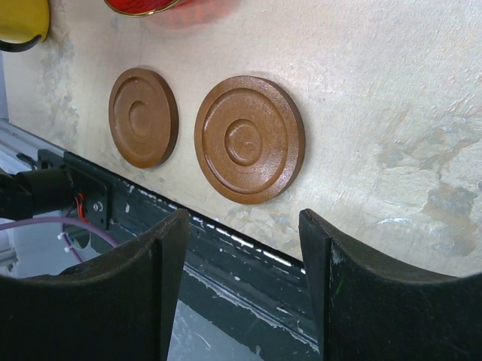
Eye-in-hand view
Looking at the fingertips, which is closer: the brown coaster at pixel <250, 142> or the yellow mug?
The brown coaster
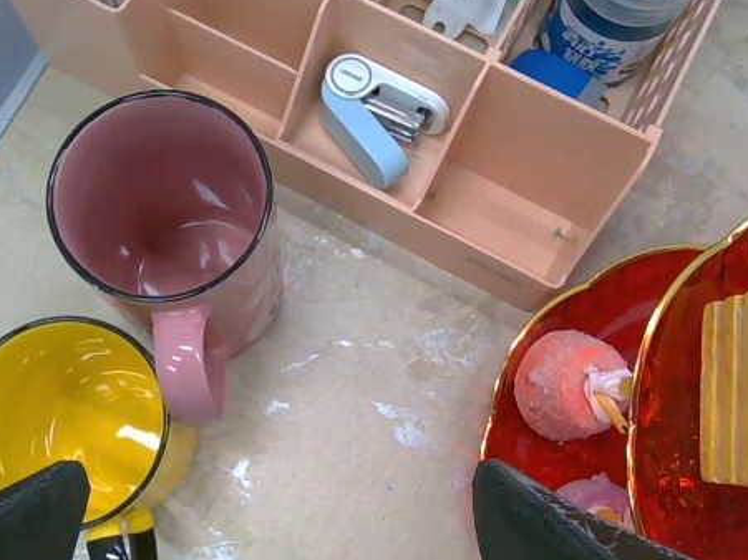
Looking at the fingertips, which is closer: the pink mug at pixel <160, 183> or the stapler?
The pink mug
